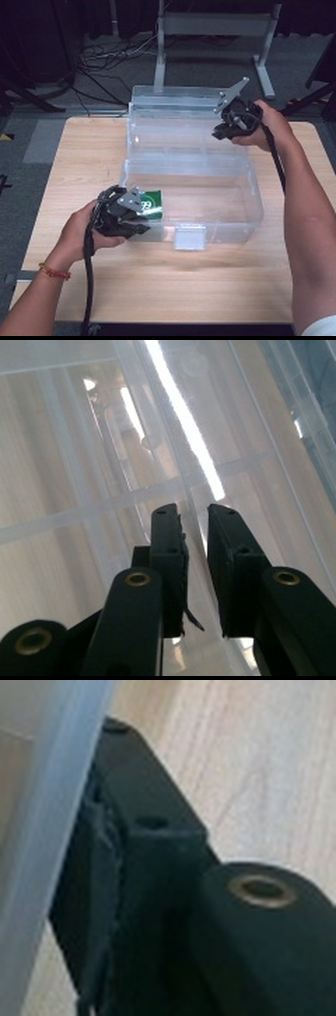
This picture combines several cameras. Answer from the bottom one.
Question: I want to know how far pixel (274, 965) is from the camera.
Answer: Roughly 2.8 in from the viewpoint.

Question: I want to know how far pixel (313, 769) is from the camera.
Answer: Roughly 7.6 in from the viewpoint.

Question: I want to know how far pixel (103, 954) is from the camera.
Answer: Roughly 3.5 in from the viewpoint.

